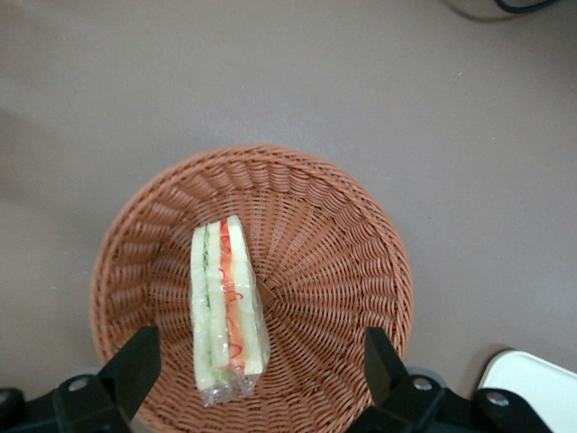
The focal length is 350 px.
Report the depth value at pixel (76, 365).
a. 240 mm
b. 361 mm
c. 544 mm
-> b
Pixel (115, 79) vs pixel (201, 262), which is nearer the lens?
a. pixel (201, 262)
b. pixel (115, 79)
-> a
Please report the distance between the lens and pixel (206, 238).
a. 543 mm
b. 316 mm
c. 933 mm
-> b
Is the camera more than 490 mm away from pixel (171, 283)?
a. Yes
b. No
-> b
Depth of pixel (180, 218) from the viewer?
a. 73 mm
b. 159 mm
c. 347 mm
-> c
